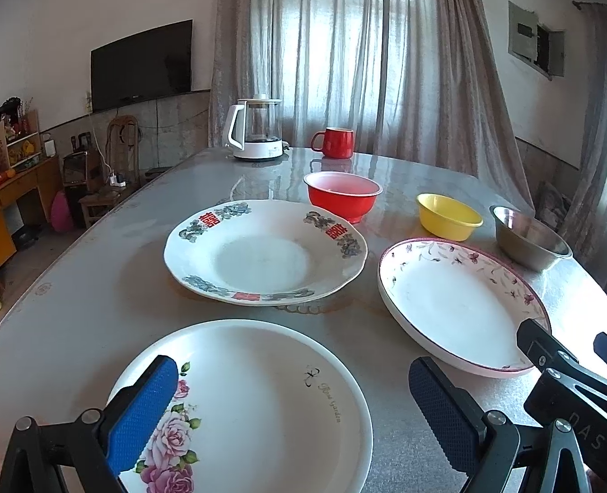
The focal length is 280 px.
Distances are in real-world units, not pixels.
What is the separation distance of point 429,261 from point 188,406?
0.292 m

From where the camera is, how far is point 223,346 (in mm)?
173

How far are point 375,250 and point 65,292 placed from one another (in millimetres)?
381

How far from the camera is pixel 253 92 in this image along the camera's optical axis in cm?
169.9

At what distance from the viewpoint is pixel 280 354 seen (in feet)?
0.567

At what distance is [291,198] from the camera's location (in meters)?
0.476

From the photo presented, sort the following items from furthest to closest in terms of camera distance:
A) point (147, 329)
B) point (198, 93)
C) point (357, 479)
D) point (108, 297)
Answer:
point (198, 93), point (108, 297), point (147, 329), point (357, 479)

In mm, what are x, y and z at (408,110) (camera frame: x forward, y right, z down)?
(1649, 720, -949)

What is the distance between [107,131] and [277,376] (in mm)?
2563

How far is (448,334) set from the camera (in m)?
0.213

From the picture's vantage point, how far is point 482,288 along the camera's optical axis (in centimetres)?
27.5

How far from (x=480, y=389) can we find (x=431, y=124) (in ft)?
6.200

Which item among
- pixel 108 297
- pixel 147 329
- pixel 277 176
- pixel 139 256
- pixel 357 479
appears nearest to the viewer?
pixel 357 479

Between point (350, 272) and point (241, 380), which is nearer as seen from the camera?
point (241, 380)

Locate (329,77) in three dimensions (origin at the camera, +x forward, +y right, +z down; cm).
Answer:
(161.2, 18.5, -114.3)

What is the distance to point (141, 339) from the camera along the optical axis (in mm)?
194

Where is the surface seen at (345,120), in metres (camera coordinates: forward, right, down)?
(1.776, 0.295, -0.878)

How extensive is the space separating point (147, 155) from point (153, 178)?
310 millimetres

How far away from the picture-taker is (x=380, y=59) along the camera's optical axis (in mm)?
1519

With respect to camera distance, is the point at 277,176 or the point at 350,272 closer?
the point at 350,272

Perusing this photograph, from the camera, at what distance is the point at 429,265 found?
0.304 meters

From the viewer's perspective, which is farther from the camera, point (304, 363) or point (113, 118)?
point (113, 118)

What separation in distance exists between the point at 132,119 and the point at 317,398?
7.940 feet
